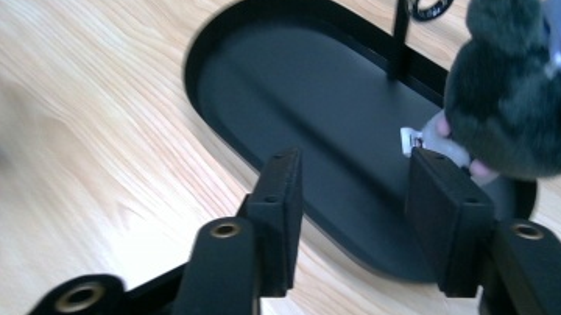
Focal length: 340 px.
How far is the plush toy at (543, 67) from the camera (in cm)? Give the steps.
Physical size: about 7.0 cm
Edge pixels: (543, 0), (543, 176)
Size in the image = 176 - 0 = 176 px
Distance = focal length * physical size / size in the image = 340 * 7.0 / 176 = 13.5 cm
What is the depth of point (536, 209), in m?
0.247
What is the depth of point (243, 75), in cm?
30.5
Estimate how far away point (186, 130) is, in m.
0.289
